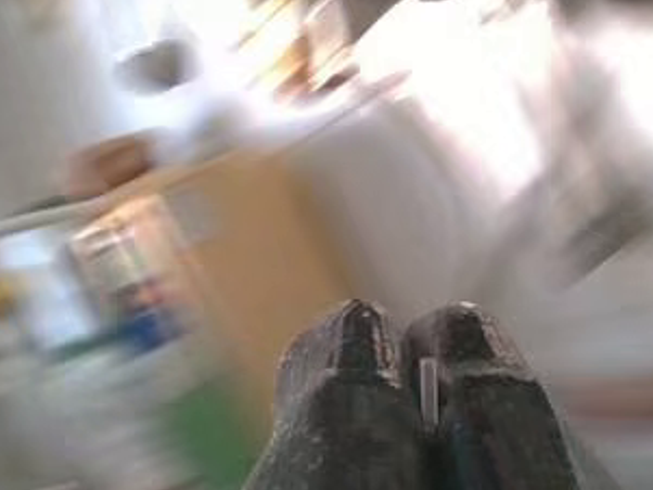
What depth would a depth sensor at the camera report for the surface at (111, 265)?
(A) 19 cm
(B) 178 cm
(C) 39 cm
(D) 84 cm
D
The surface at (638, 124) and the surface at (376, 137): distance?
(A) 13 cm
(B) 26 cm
B
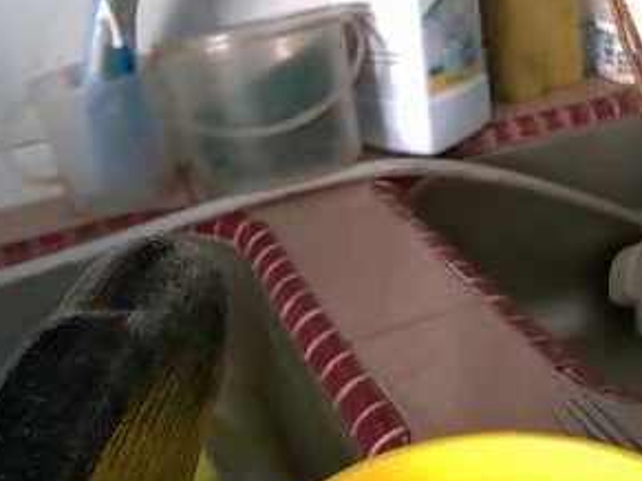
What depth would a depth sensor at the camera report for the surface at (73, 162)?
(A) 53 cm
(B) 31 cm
A
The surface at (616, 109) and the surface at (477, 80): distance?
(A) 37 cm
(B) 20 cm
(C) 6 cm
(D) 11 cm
D
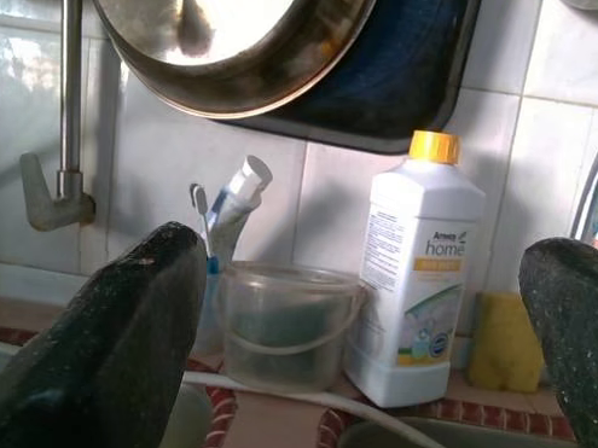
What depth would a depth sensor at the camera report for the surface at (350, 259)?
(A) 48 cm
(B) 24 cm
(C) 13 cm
A
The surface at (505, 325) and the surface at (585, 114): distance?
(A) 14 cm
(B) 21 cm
B
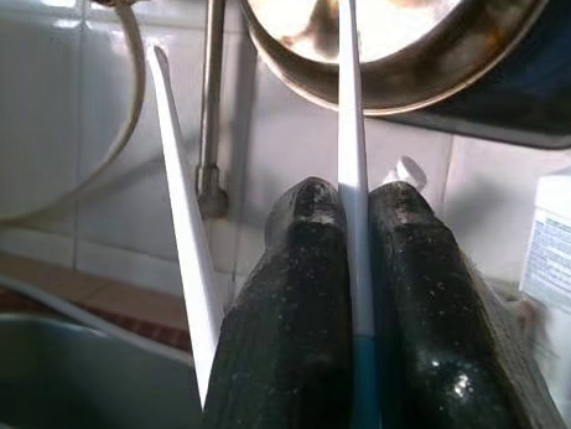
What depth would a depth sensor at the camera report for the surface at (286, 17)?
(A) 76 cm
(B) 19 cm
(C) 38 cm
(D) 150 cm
C
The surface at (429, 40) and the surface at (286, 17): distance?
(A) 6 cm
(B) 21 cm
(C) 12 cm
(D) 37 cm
C
